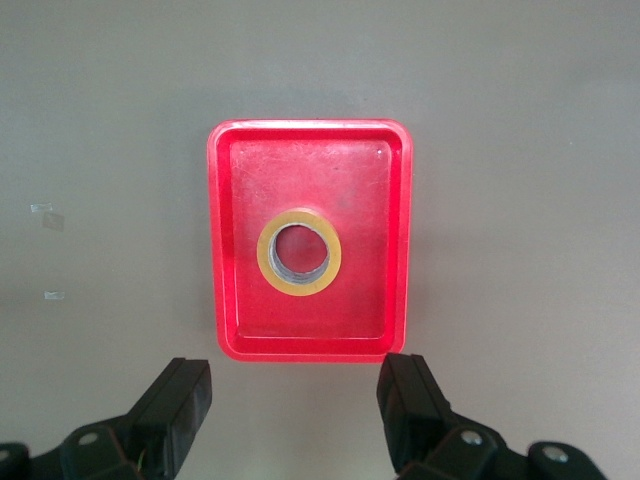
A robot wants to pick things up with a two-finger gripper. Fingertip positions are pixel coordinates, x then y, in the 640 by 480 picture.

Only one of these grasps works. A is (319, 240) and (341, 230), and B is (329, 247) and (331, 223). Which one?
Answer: A

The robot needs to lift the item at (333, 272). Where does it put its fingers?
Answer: [[255, 231], [284, 243]]

